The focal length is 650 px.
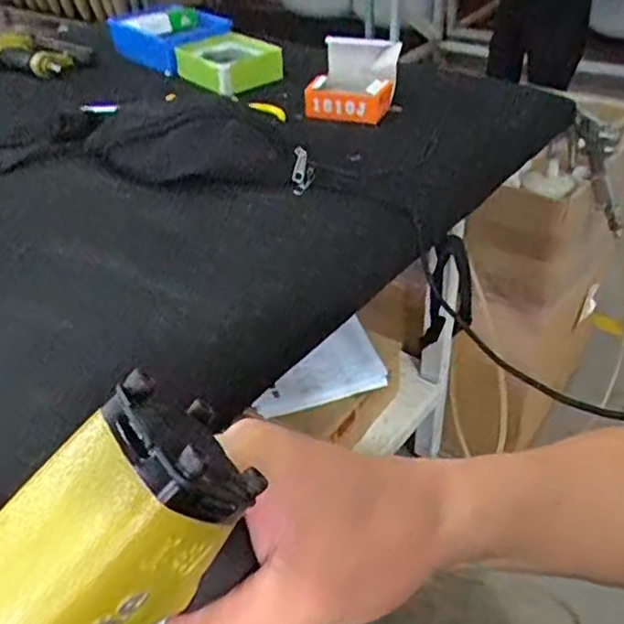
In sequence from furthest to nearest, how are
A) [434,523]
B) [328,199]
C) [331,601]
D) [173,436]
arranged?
[328,199] > [434,523] > [331,601] > [173,436]

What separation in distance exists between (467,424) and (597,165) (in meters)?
0.516

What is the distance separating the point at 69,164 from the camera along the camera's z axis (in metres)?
0.747

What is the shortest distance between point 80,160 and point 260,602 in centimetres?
64.3

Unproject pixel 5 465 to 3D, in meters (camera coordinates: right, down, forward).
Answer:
(-0.240, 0.120, 0.510)

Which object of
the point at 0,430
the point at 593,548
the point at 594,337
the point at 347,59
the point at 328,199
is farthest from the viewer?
the point at 594,337

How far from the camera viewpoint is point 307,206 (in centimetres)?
71.8

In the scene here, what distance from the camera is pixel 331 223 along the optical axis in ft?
2.277

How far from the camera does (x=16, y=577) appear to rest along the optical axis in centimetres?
18.3

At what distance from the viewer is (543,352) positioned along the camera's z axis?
1.198 m

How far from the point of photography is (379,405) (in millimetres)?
1091

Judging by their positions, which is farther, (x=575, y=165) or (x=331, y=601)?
(x=575, y=165)

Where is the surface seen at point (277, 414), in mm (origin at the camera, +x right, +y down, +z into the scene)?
(-55, 164, 1036)

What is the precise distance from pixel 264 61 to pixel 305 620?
0.971 m

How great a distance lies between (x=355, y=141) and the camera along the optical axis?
0.884 metres

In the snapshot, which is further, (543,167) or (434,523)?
(543,167)

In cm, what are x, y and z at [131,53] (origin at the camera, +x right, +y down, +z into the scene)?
(-29.9, -42.8, 107.9)

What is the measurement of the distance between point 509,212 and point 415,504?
73.5 centimetres

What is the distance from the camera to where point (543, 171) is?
1081 mm

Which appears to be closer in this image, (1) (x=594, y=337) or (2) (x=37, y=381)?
(2) (x=37, y=381)

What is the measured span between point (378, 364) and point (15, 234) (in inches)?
24.34

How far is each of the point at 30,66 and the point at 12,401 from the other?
2.356ft

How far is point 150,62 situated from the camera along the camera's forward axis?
105.9 centimetres
